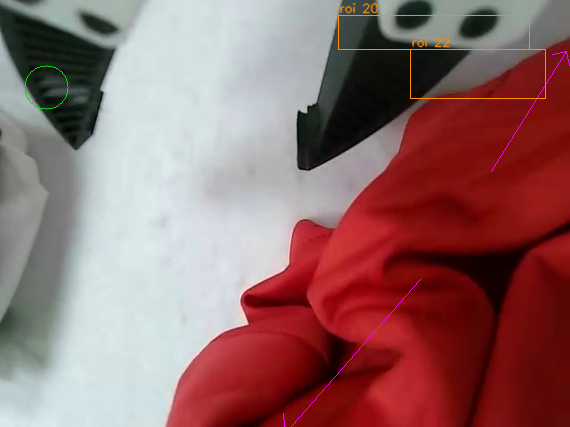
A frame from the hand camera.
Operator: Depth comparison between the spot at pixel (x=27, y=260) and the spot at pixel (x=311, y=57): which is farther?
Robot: The spot at pixel (x=27, y=260)
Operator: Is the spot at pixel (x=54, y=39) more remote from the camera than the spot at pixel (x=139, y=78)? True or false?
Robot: False
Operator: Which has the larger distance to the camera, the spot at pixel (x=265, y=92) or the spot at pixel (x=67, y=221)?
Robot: The spot at pixel (x=67, y=221)
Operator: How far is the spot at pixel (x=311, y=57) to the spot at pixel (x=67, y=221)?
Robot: About 12.6 centimetres
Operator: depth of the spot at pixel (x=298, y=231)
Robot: About 16.0 centimetres
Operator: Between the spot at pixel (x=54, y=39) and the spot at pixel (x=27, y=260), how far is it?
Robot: About 14.2 centimetres
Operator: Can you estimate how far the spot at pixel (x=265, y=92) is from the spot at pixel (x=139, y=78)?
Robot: About 5.0 centimetres
